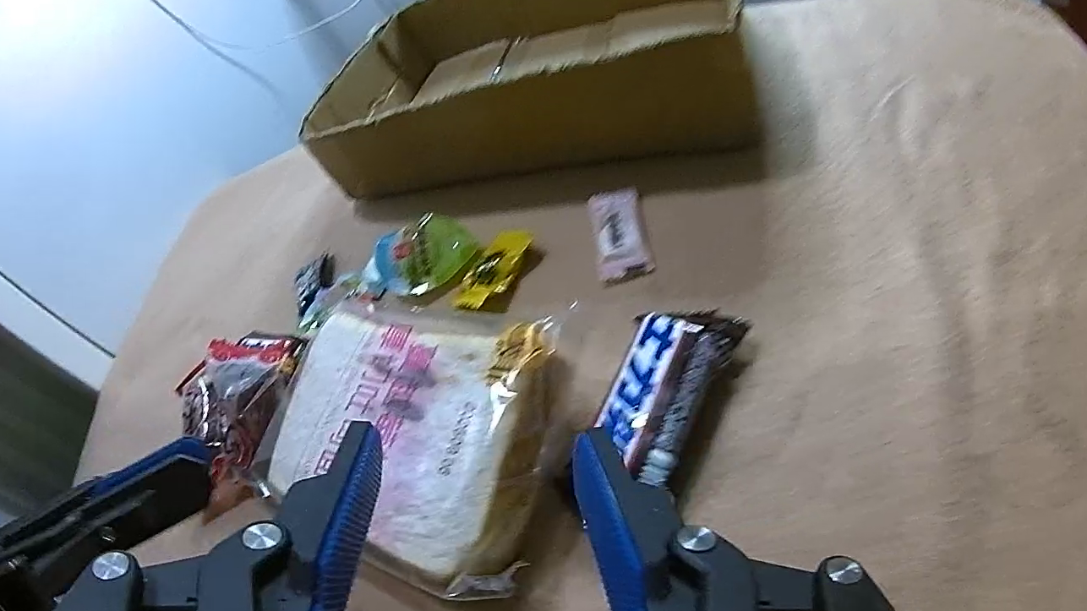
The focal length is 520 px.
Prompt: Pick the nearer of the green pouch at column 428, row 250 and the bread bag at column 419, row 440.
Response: Going with the bread bag.

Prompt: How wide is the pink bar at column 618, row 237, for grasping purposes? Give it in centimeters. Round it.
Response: I'd say 2 centimetres.

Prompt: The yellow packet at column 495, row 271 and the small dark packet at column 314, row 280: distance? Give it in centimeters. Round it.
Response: Roughly 13 centimetres in a straight line.

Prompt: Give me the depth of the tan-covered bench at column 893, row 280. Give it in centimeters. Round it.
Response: Its depth is about 15 centimetres.

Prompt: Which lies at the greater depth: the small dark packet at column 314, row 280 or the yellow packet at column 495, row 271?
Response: The small dark packet sits farther back.

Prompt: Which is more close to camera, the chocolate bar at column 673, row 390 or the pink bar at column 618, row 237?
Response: I'd say the chocolate bar.

